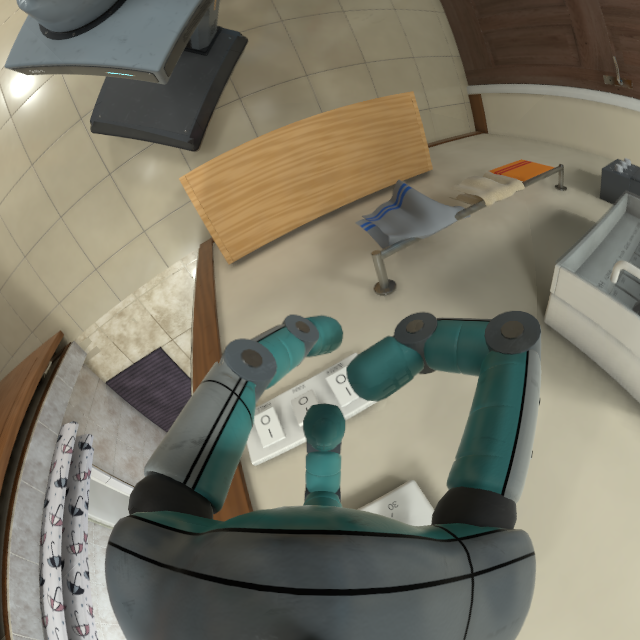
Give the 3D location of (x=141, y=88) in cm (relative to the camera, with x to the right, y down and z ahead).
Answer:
(-61.5, -79.7, 57.0)

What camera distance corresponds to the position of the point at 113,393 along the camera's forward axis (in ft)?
4.560

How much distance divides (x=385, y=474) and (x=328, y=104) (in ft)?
4.690

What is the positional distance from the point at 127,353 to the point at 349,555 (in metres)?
1.735

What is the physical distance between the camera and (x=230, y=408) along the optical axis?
0.211ft

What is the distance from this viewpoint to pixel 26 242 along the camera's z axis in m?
0.781

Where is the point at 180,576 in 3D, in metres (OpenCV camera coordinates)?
(-0.017, 0.031, 0.020)

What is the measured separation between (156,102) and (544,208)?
1246 millimetres

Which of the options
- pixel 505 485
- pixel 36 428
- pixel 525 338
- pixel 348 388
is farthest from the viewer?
pixel 36 428

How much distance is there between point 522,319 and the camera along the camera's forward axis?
0.214 feet

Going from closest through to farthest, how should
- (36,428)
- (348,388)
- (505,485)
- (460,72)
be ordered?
(505,485), (348,388), (36,428), (460,72)

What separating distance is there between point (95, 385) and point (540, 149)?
2750 millimetres

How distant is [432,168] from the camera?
902 millimetres

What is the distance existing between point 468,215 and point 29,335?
6.922 ft

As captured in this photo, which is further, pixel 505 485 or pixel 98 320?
pixel 98 320

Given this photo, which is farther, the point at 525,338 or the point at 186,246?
the point at 186,246

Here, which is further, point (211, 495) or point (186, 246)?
point (186, 246)

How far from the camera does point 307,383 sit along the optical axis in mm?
398

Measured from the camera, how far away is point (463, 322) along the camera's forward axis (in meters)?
0.080

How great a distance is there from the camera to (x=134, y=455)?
1271mm

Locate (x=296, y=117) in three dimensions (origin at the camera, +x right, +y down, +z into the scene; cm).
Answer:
(-10.8, -93.5, 103.8)

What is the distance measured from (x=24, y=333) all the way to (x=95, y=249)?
0.795 meters

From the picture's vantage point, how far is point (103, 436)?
1.112 meters
